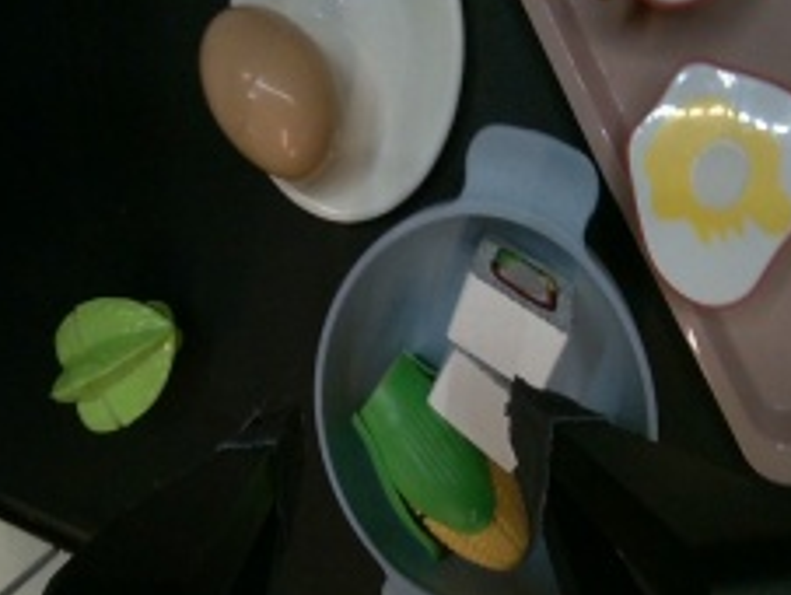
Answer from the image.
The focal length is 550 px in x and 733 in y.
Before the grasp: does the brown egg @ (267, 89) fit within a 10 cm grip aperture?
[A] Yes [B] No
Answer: [A] Yes
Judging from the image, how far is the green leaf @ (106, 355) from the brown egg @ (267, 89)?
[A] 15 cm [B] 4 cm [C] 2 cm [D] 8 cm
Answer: [A] 15 cm
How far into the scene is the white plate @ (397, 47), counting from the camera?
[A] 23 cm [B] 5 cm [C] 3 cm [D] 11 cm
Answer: [A] 23 cm
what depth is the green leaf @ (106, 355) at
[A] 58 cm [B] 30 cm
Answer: [B] 30 cm
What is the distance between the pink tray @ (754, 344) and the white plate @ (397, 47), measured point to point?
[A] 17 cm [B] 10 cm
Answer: [A] 17 cm
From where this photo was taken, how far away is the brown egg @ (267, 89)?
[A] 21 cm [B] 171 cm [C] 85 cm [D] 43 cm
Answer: [A] 21 cm
